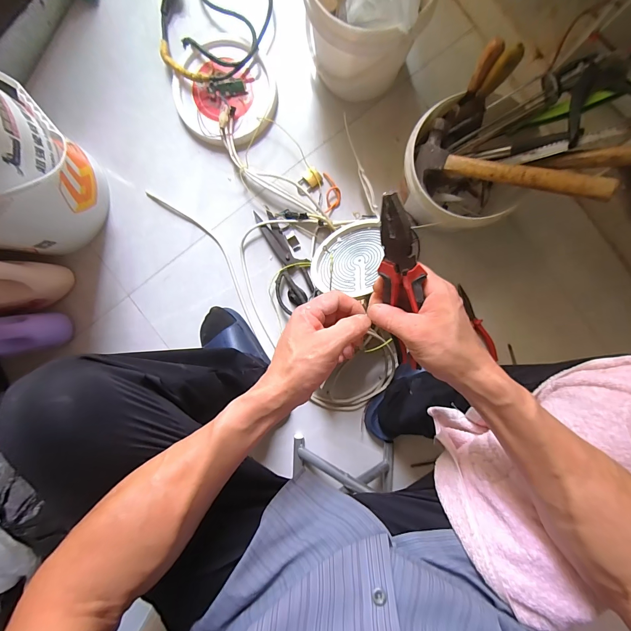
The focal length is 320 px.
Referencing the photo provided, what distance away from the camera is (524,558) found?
12.79 inches

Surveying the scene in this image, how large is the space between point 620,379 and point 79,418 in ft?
1.718

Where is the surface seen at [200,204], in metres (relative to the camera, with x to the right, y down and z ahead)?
(-0.264, -0.254, 0.741)

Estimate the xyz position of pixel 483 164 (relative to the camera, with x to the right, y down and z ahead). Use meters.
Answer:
(0.285, -0.256, 0.548)

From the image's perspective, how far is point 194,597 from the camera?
36.5 centimetres

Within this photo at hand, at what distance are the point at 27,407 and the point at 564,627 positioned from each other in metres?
0.536

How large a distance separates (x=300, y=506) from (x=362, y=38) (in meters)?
0.704

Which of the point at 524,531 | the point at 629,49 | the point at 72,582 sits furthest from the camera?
the point at 629,49

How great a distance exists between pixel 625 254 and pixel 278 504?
85.0 cm

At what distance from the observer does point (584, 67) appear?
508mm

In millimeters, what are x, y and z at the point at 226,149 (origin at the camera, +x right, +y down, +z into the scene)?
(-194, -364, 708)

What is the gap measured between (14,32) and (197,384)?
86.1 cm

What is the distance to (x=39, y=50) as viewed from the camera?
2.336 feet

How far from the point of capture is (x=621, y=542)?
0.262 m

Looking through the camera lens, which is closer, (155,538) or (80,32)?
(155,538)

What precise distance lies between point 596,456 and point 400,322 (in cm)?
20.1

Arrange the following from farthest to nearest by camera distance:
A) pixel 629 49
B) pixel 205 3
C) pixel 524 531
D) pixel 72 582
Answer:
pixel 205 3
pixel 629 49
pixel 524 531
pixel 72 582

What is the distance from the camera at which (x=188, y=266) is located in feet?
2.463

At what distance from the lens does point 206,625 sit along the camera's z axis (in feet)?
1.071

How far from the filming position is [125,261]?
29.82 inches

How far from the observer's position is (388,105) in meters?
0.729

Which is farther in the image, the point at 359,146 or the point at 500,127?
the point at 359,146

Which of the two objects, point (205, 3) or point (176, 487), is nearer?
point (176, 487)
